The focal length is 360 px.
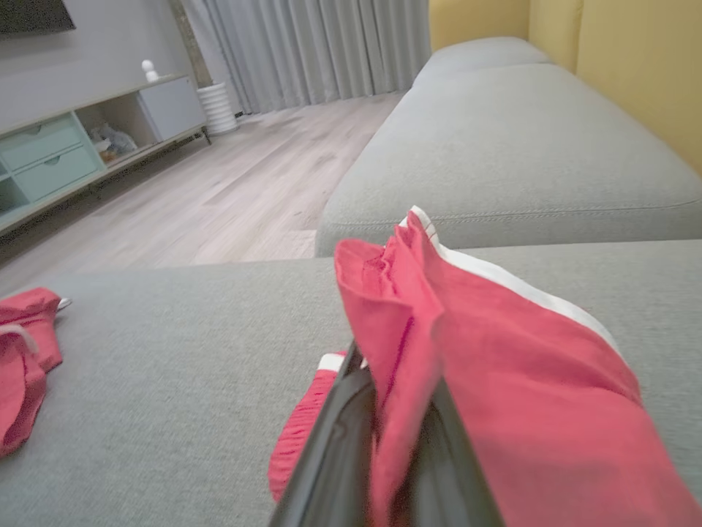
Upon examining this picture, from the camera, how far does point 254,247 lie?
4.256 feet

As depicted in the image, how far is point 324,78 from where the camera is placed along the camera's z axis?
11.278ft

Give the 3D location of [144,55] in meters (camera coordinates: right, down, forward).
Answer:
(-1.492, -1.507, 2.833)

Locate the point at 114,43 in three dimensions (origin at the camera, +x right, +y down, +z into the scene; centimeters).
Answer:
(-157.6, -146.7, 261.3)

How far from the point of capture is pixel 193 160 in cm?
259.3

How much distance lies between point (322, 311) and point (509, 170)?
36.9 cm

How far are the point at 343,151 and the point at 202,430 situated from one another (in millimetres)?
1983

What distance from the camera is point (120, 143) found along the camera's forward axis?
2417 mm

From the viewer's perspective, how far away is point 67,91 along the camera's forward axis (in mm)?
2325

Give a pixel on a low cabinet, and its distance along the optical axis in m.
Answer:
(28,160), 1.804 m

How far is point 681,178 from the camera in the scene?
1.393ft

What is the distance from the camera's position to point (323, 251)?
562mm

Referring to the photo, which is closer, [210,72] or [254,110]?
[210,72]

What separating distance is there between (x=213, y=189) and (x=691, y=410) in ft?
6.75

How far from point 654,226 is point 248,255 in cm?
111.1

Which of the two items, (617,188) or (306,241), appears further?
(306,241)

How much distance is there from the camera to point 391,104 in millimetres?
2864

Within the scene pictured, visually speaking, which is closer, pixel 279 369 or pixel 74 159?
pixel 279 369
